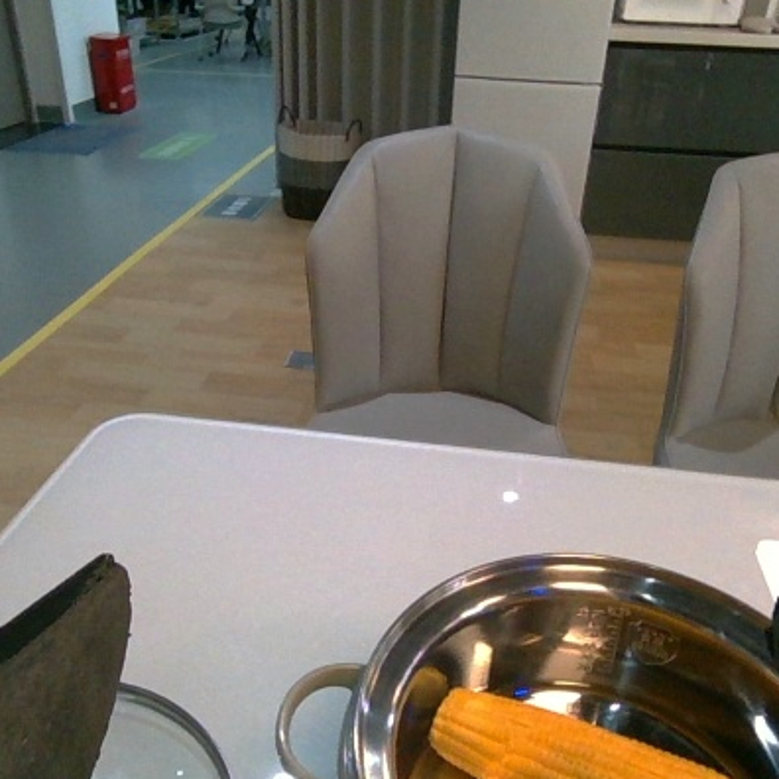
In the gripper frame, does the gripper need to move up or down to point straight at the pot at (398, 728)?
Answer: Down.
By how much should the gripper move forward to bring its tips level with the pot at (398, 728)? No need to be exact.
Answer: 17 centimeters.
